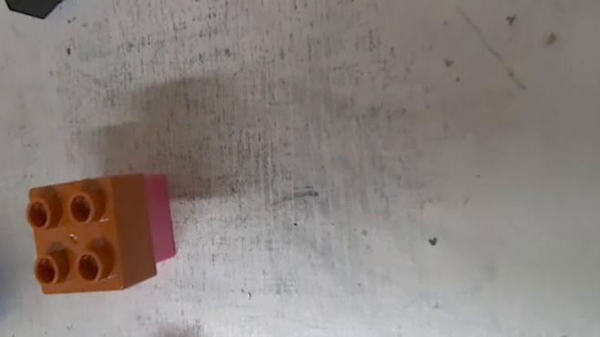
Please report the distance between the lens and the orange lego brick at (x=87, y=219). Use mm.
Depth: 161 millimetres.

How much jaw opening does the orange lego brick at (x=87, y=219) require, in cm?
I'd say 3.6 centimetres.

